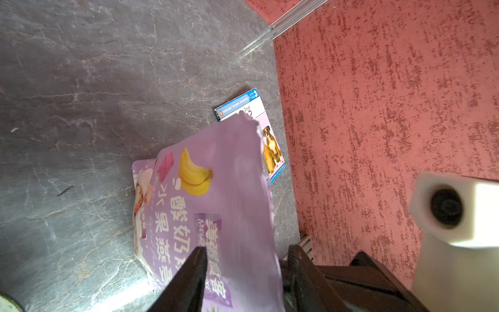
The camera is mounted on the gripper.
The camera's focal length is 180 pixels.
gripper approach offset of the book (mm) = 383
